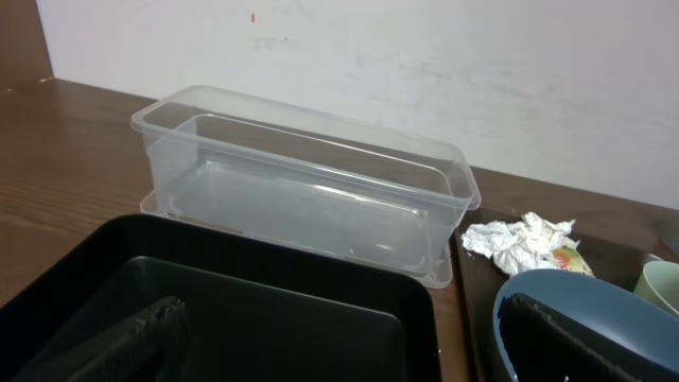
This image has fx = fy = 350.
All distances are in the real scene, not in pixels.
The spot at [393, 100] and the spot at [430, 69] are 8 centimetres apart.
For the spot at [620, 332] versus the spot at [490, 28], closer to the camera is the spot at [620, 332].
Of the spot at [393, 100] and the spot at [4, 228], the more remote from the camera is the spot at [393, 100].
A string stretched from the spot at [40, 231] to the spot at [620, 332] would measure 53 centimetres.
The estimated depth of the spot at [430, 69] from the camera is 55 centimetres.
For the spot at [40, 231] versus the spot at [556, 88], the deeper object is the spot at [556, 88].
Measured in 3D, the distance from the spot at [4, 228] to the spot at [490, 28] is 63 centimetres.
